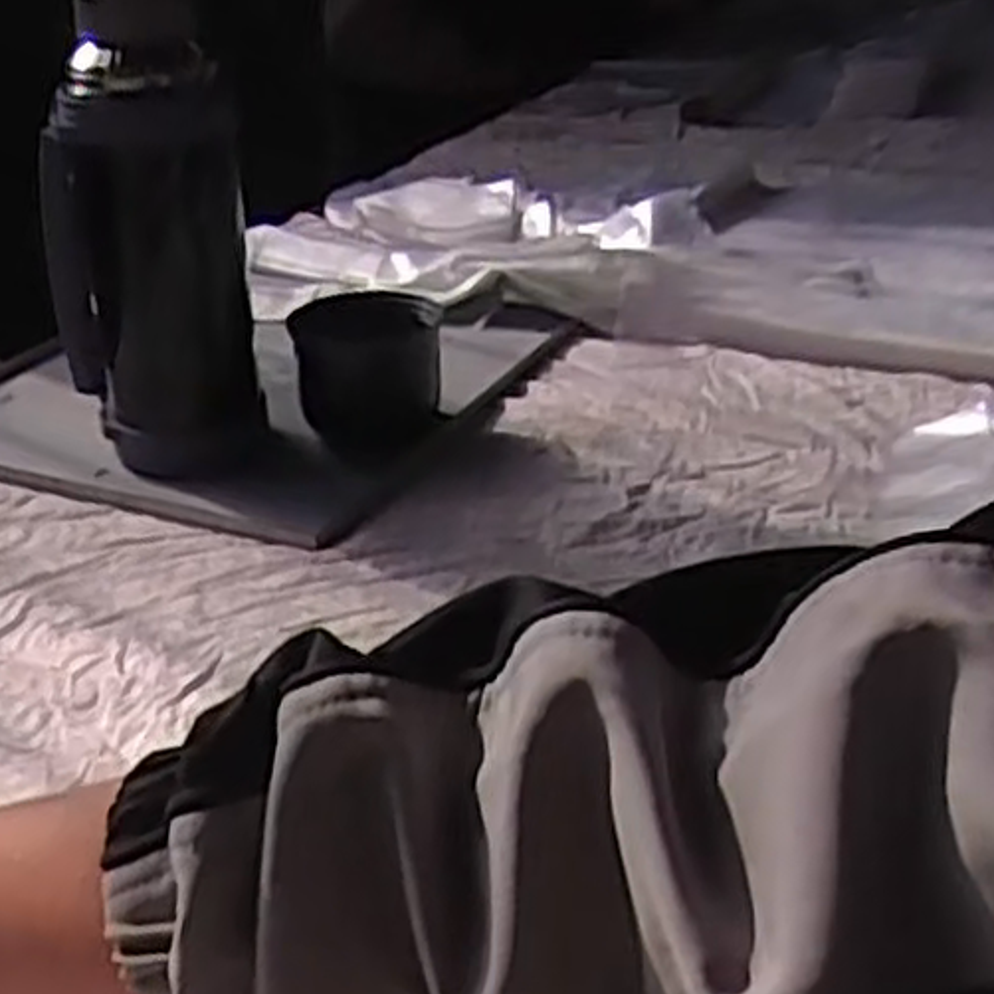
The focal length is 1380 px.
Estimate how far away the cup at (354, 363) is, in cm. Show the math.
Endpoints: (363, 291), (363, 457)
True size ≈ 10.0 cm
Size in the image = 457 - 291 = 166 px
Depth = focal length * true size / size in the image = 1380 * 10.0 / 166 = 83.1 cm
